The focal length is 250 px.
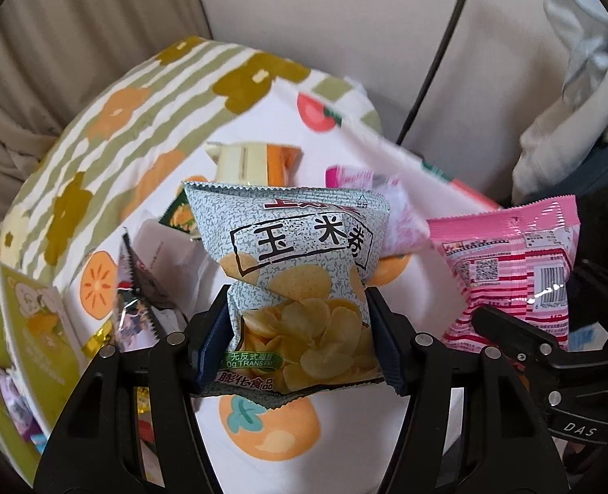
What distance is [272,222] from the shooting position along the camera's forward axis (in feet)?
0.294

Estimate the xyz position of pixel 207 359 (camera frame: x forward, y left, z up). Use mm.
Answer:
(69, 30, -36)

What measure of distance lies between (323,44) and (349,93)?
308 mm

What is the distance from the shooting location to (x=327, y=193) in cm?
10.3

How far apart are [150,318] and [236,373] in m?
0.076

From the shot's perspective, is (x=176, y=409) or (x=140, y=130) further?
(x=140, y=130)

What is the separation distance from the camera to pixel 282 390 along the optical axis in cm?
8.5

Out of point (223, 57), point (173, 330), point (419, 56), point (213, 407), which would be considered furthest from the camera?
point (223, 57)

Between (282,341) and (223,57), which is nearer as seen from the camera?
(282,341)

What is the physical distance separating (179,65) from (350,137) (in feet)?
2.714

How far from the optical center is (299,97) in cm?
26.2

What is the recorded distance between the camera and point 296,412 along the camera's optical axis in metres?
0.172

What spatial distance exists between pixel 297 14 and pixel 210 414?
0.961m

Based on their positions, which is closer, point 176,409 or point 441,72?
point 176,409

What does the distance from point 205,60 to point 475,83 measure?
83.4cm

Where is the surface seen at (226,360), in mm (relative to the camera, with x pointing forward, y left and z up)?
(82, 28, -42)

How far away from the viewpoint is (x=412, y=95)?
22.89 inches

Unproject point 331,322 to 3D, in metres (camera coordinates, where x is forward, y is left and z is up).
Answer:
(0.082, -0.010, -0.026)

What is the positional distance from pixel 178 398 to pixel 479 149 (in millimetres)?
846

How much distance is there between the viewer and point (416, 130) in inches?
27.35

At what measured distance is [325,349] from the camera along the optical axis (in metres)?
0.082

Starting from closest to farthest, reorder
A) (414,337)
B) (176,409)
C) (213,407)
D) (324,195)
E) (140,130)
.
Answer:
(176,409), (414,337), (324,195), (213,407), (140,130)

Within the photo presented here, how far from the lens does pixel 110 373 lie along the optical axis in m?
0.051
